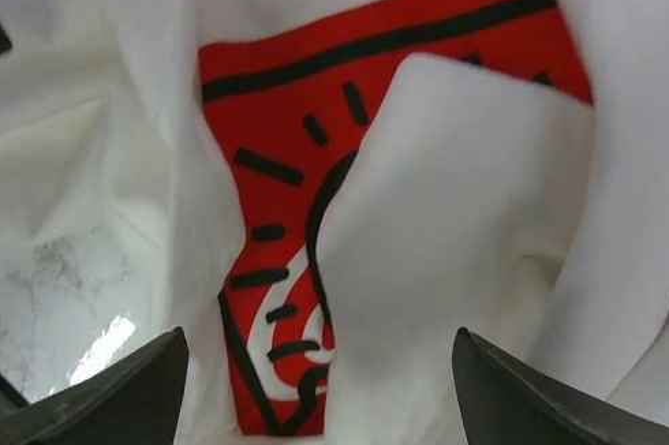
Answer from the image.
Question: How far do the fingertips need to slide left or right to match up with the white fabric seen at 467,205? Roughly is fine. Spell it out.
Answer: five centimetres right

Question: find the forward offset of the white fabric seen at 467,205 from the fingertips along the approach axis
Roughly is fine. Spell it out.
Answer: four centimetres

